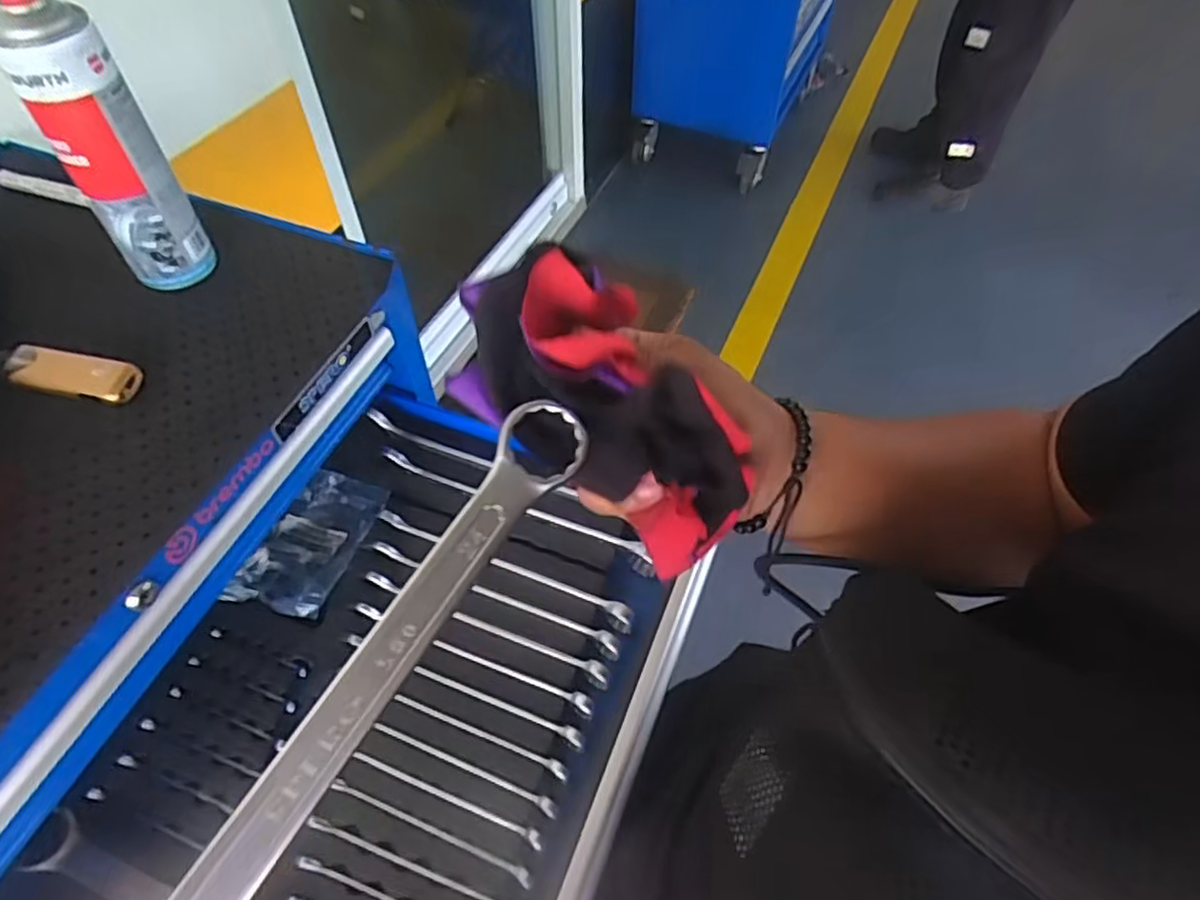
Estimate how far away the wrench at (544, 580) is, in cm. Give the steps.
Edge pixels: (369, 575), (631, 613)
Physical size across the line of sight ≈ 23.3 cm
Size in the image = √((631 − 369)² + (613 − 575)²) = 265 px
Focal length ≈ 700 px
Depth = focal length × physical size ÷ size in the image = 700 × 23.3 ÷ 265 = 61.5 cm
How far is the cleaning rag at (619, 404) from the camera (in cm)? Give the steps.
Edge pixels: (463, 285), (735, 522)
Physical size across the line of sight ≈ 14.9 cm
Size in the image = √((735 − 463)² + (522 − 285)²) = 361 px
Depth = focal length × physical size ÷ size in the image = 700 × 14.9 ÷ 361 = 28.9 cm
